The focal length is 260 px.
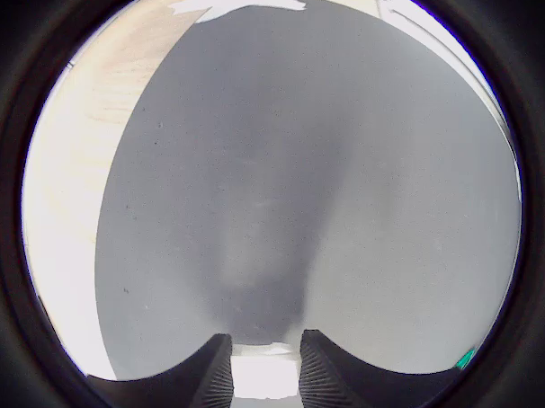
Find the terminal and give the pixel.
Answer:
(264, 376)

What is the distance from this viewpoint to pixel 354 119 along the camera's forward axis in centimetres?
9.5

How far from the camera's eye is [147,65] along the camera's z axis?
103 mm

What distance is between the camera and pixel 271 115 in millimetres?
96

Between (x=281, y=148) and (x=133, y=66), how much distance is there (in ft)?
0.372

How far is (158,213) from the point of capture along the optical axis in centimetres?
9.7

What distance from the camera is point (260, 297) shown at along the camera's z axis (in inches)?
3.70

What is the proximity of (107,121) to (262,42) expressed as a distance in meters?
0.096

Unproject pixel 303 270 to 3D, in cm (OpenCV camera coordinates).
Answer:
(1.2, 2.5, 9.4)

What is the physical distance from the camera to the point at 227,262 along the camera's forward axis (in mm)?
95

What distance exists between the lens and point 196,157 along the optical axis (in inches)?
3.83

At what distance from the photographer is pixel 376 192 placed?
9.3 cm

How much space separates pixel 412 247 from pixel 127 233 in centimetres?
12.8

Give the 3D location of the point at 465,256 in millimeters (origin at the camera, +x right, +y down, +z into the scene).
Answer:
(105, 28, 89)

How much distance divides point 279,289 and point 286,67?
0.308ft
